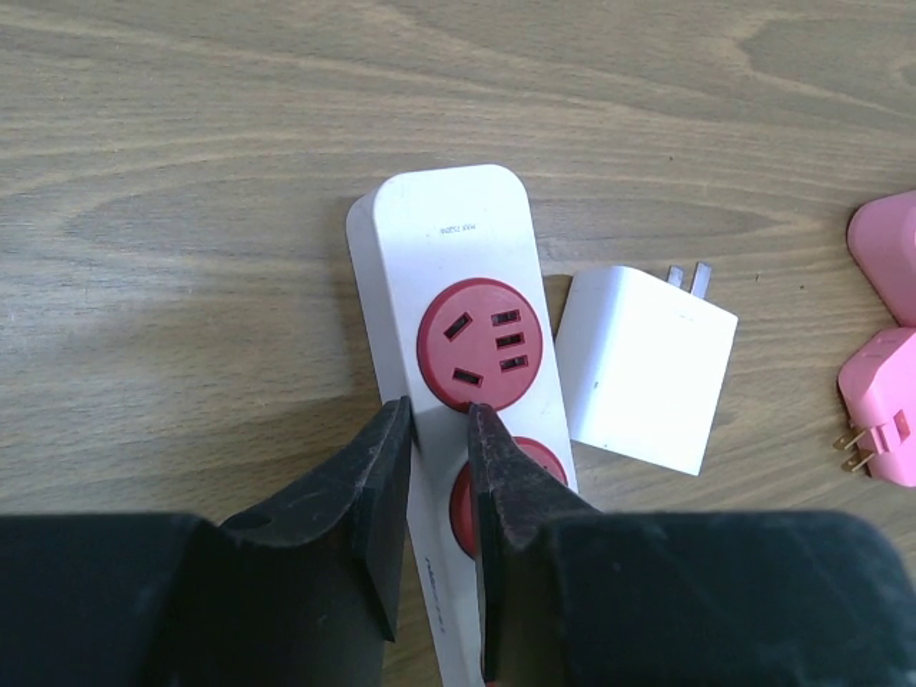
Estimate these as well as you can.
Prompt: Checking alignment with the pink plug at column 876, row 378: does the arm go left or right?
1) right 2) left
Response: 1)

Prompt: Checking alignment with the brass prong at column 853, row 435: does the arm go left or right?
1) right 2) left
Response: 1)

Prompt: Checking alignment with the white adapter block at column 644, row 347: does the arm go left or right?
1) left 2) right
Response: 2)

Prompt: what's the forward distance to the white adapter block at column 644, row 347 from the fingertips along the gripper's axis
1) 1.1 inches 2) 6.2 inches 3) 1.9 inches 4) 3.5 inches
Response: 1)

Prompt: Give me the range from the camera to the pink plug at column 876, row 378.
1) 9.5 inches 2) 17.8 inches
Response: 1)

